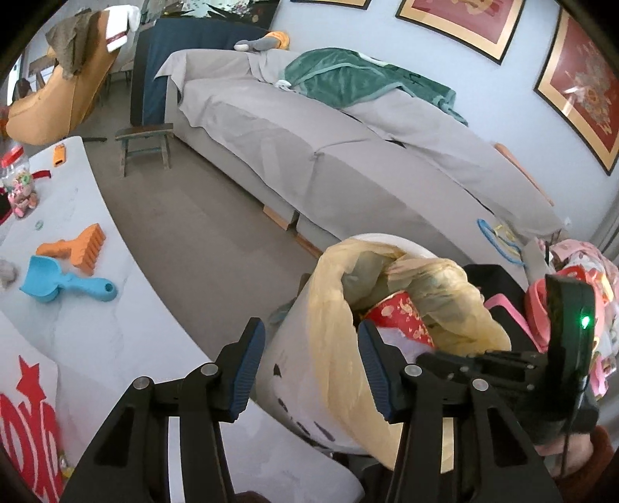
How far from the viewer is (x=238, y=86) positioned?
0.935m

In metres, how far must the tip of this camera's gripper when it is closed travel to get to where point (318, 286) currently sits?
0.037

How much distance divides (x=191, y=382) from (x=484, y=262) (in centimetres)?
69.2

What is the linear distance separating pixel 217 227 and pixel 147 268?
1.067 ft

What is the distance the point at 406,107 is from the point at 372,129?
22.6 centimetres

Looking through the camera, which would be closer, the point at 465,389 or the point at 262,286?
the point at 465,389

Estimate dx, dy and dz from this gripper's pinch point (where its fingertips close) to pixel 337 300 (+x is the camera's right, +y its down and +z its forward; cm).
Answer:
(1.9, -0.9, 2.7)

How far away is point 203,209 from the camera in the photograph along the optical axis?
3.021ft

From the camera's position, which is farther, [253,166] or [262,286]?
[253,166]

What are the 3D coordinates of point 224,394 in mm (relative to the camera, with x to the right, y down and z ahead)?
(-29, 44, 67)

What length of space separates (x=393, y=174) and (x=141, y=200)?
3.380 feet

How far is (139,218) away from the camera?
2.565ft

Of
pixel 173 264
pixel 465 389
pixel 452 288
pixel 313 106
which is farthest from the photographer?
pixel 313 106

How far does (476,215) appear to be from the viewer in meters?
0.711

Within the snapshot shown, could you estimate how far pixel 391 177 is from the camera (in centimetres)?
68.3

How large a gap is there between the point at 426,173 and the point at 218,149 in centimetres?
93.4

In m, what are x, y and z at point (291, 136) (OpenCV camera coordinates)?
(-0.063, -0.421, 0.715)

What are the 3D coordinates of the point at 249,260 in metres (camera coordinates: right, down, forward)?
(-0.217, -0.005, 0.839)

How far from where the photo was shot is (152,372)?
0.626 ft

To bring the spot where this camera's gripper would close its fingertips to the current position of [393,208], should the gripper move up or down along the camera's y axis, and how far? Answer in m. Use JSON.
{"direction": "up", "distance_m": 0.183}

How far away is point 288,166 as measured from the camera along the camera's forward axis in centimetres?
78.0

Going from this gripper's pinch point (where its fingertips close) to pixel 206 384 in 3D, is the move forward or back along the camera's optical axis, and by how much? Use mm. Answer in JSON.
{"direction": "back", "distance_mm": 64}

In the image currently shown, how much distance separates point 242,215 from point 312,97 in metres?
0.816

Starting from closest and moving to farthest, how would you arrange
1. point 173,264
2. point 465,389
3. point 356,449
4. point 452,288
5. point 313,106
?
point 465,389, point 356,449, point 452,288, point 173,264, point 313,106

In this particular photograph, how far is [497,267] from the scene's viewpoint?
14.35 inches

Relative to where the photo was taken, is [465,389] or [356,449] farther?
[356,449]

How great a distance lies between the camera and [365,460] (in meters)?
0.190
